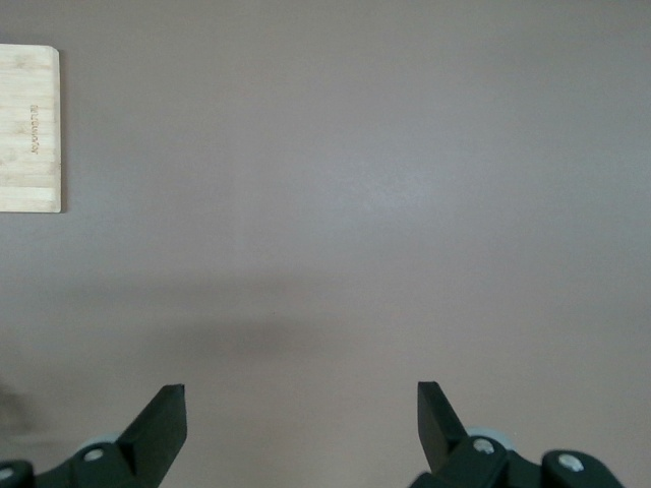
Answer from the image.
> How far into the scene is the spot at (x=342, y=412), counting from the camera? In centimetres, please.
60.8 centimeters.
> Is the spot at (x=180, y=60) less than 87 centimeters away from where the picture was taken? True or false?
True.
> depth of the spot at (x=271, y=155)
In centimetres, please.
58.6 centimeters.
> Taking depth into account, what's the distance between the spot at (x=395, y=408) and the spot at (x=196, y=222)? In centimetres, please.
41.7 centimeters.
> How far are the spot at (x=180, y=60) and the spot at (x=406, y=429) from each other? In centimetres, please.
65.7 centimeters.
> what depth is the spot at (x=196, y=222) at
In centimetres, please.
59.0 centimeters.
